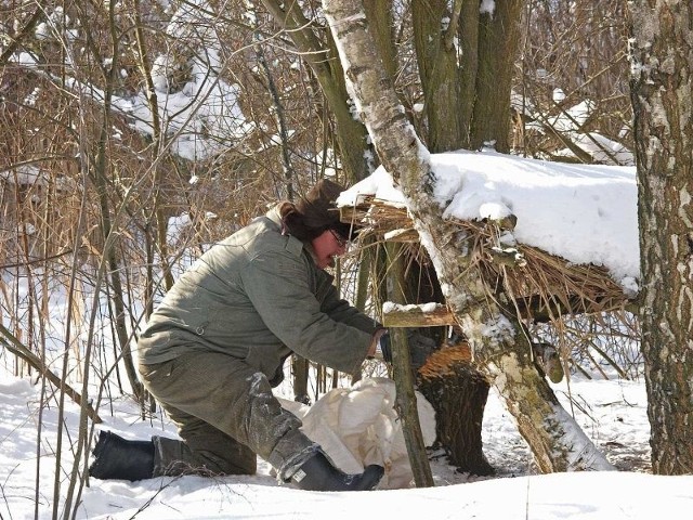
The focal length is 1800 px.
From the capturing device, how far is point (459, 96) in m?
7.63

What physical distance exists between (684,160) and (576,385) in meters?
7.10

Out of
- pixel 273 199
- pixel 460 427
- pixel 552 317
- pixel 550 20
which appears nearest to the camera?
pixel 552 317

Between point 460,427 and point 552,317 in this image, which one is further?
point 460,427

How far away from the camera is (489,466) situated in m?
8.30

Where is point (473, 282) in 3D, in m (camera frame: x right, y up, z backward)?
(0.42, -0.07, -5.94)

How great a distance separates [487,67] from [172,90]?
30.7ft

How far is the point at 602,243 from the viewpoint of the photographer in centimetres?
585

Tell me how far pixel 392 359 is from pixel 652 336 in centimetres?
192

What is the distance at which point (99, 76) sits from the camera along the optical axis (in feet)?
39.7

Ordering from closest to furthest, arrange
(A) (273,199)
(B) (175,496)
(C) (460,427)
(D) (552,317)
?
(D) (552,317), (B) (175,496), (C) (460,427), (A) (273,199)

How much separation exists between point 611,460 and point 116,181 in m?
3.95

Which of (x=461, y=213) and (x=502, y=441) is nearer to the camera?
(x=461, y=213)

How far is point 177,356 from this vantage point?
7.42 m

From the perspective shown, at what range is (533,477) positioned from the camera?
507 cm

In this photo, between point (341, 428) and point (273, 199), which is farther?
point (273, 199)

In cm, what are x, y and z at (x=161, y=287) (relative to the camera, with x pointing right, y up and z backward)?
(-119, -18, -1162)

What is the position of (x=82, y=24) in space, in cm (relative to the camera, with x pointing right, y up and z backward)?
(-137, 122, -934)

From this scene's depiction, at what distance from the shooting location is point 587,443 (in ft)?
19.2

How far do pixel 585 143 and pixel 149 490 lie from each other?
470 cm

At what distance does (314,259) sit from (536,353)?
5.81 feet

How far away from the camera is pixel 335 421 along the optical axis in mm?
7781

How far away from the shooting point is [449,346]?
7602mm
